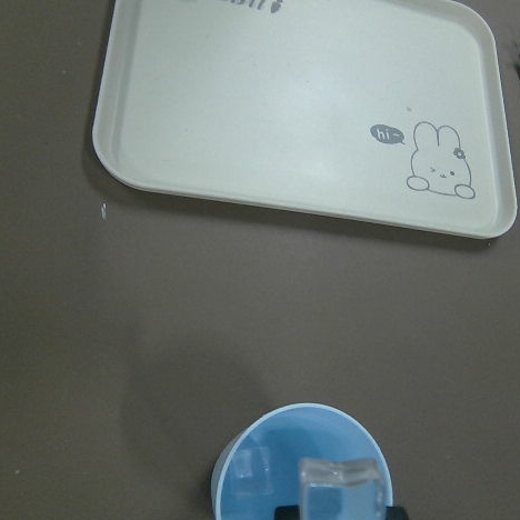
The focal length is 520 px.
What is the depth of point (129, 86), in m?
0.337
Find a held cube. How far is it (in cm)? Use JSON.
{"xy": [339, 489], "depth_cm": 18.1}
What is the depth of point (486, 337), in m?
0.367
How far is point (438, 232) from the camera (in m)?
0.382
